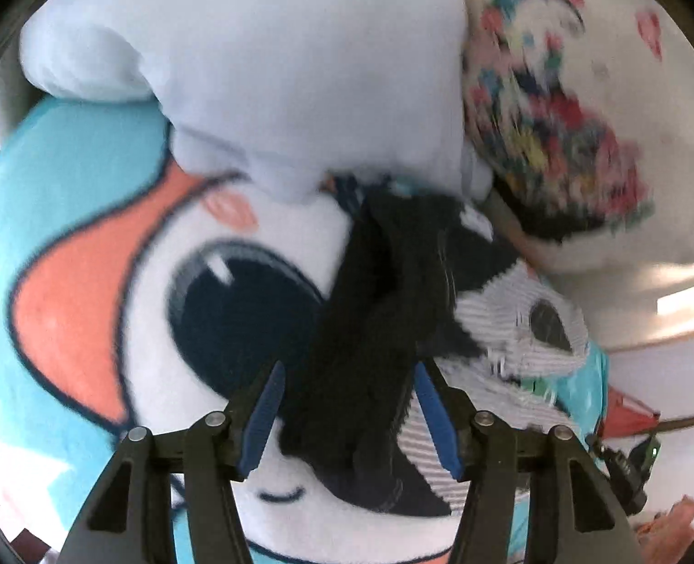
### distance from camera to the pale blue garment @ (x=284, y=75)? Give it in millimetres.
It's about 105 mm away.

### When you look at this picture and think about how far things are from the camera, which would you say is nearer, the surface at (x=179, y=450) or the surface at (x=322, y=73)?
It's the surface at (x=179, y=450).

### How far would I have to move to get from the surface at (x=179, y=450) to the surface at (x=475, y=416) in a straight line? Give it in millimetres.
Roughly 91 mm.

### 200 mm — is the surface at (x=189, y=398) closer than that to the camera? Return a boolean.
True

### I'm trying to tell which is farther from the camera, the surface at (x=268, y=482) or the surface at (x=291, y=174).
The surface at (x=291, y=174) is deeper.

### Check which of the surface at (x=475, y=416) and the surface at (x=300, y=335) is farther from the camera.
The surface at (x=300, y=335) lies farther out.

